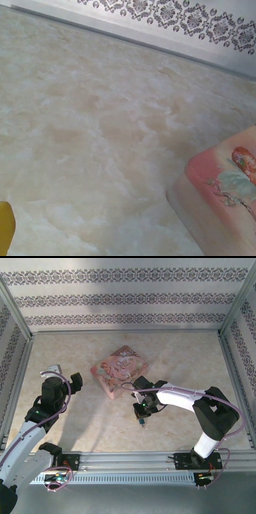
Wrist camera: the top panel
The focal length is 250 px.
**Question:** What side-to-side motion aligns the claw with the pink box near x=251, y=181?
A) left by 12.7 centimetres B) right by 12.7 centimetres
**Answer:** B

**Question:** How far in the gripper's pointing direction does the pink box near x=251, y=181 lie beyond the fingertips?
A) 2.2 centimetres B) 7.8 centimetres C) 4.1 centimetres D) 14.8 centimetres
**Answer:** D

